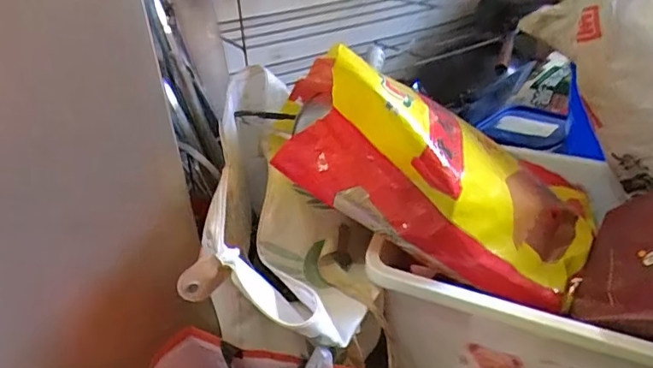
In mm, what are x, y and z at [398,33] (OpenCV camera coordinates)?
(246, -510, 1744)

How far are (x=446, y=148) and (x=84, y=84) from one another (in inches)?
14.55

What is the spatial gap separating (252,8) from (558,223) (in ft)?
3.568

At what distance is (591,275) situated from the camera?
2.089 ft

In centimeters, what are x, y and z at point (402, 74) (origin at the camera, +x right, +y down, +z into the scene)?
(24.3, -35.3, 164.9)

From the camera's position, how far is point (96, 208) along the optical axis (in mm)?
619

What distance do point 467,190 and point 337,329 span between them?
0.215 m

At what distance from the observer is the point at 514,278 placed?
0.610 meters

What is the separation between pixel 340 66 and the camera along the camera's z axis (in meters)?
0.524

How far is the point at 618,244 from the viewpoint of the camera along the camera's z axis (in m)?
0.635

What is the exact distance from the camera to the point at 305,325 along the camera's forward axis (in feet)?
1.724

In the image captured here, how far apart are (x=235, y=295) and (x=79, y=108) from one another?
298 mm

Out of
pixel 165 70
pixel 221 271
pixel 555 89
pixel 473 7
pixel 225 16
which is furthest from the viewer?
pixel 473 7

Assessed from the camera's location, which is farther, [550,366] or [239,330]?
[239,330]

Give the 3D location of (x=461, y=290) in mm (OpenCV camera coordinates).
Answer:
(156, 122, 589)

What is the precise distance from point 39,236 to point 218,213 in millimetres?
239

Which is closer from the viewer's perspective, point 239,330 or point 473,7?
point 239,330

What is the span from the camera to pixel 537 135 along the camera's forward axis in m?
1.239

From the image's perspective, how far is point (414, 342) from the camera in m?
0.767

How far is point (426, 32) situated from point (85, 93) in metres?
1.506

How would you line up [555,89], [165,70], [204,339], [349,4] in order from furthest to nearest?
[349,4] → [555,89] → [165,70] → [204,339]

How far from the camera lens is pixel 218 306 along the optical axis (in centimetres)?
62.5

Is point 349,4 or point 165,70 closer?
point 165,70
